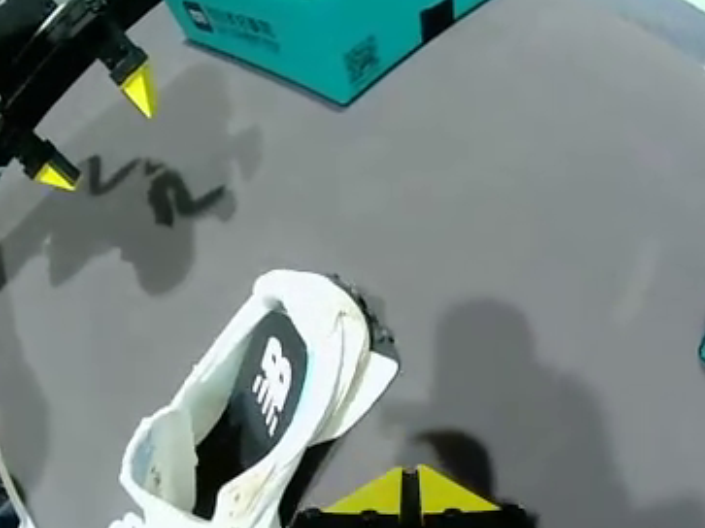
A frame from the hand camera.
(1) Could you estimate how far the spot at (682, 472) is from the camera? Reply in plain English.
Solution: The camera sees the spot at (682, 472) at a depth of 206 millimeters.
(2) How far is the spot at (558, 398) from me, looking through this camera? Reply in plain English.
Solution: Relative to the camera, the spot at (558, 398) sits at a depth of 256 millimeters.
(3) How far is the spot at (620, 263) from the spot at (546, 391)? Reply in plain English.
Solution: Straight-line distance, the spot at (620, 263) to the spot at (546, 391): 124 millimeters.
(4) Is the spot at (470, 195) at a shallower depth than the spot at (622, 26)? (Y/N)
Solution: Y
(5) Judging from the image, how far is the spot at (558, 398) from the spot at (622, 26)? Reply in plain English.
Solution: The straight-line distance between the spot at (558, 398) and the spot at (622, 26) is 482 millimeters.
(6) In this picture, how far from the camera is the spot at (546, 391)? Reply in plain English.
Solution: The depth of the spot at (546, 391) is 261 millimeters.
